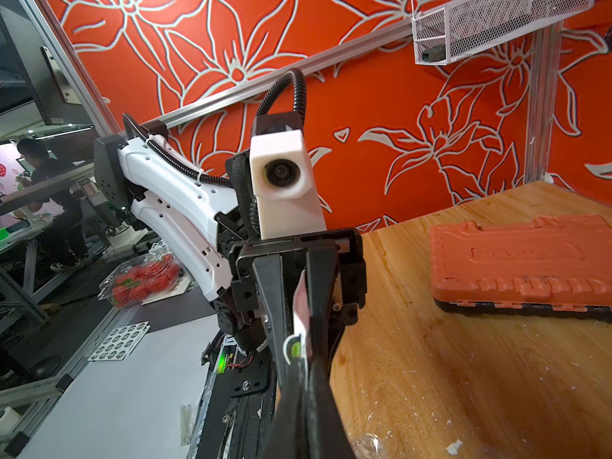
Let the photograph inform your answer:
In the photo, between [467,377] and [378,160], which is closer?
[467,377]

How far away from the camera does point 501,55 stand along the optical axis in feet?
1.971

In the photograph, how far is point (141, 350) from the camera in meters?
0.618

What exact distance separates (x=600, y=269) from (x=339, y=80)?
0.574m

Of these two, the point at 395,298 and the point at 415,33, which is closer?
the point at 395,298

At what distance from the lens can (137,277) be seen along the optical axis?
0.801 meters

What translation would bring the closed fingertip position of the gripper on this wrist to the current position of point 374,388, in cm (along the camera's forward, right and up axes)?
(28.7, 10.1, -17.0)

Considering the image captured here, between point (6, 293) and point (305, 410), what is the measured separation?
12.749 ft

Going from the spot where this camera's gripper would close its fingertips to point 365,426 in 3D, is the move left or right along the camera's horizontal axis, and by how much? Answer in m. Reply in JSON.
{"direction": "right", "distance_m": 0.079}

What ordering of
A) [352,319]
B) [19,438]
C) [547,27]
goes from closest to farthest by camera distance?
[352,319]
[19,438]
[547,27]

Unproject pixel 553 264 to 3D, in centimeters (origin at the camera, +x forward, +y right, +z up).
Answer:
(39.1, 37.8, -4.9)

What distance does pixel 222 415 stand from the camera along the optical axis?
1.387 ft

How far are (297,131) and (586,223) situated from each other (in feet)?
1.809

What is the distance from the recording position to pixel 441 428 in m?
0.320

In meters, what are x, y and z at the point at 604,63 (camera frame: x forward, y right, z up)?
(0.493, 0.586, 0.303)

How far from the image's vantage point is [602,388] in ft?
0.998

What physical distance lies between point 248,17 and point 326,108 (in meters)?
0.247

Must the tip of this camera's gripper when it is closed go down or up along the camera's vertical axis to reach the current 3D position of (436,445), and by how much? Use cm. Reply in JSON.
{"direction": "down", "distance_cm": 19.0}

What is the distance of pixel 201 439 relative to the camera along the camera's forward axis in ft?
1.323

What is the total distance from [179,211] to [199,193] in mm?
62

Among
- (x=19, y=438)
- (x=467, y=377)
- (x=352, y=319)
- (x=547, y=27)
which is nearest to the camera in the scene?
(x=352, y=319)

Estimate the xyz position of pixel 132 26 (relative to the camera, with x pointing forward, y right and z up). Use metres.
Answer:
(0.555, -0.380, 0.416)

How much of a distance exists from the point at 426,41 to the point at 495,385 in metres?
0.580

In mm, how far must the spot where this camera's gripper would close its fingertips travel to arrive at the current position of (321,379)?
17

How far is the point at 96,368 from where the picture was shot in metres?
0.616

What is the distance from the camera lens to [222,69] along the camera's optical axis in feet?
1.954

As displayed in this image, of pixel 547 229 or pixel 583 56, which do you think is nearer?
pixel 547 229
